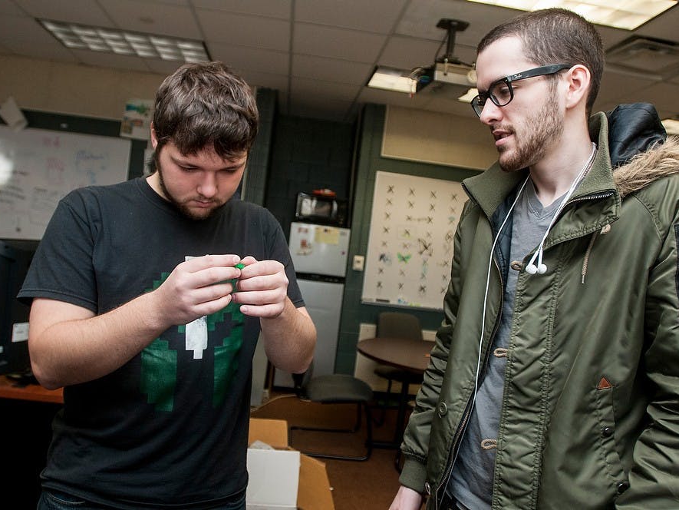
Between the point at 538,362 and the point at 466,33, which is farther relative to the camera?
the point at 466,33

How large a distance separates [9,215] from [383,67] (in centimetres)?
382

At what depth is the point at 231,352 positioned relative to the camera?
3.66 ft

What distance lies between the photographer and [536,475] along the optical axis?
989 millimetres

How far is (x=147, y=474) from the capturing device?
1.00 meters

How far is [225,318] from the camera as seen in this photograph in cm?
112

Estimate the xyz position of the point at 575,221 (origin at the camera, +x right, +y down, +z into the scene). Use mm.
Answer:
(458, -65, 988)

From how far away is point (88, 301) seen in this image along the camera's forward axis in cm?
99

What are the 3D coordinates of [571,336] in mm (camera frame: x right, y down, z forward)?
(448, 157, 982)

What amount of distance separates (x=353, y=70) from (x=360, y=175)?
1.21m

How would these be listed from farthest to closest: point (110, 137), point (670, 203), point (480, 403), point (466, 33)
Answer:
point (110, 137) > point (466, 33) > point (480, 403) > point (670, 203)

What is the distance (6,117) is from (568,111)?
5.45 metres

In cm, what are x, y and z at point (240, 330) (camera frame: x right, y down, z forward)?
(-22, 17, 114)

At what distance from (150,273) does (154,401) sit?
10.2 inches

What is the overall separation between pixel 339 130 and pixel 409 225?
1658 mm

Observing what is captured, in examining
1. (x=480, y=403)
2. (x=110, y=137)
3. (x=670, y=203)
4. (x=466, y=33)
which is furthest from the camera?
(x=110, y=137)

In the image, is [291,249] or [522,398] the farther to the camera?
[291,249]

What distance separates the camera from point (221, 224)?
1169 mm

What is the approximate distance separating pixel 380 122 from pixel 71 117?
10.1ft

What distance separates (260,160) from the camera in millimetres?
5223

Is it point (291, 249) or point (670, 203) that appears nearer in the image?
point (670, 203)

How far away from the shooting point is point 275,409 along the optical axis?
4719mm

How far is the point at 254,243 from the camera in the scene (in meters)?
1.21
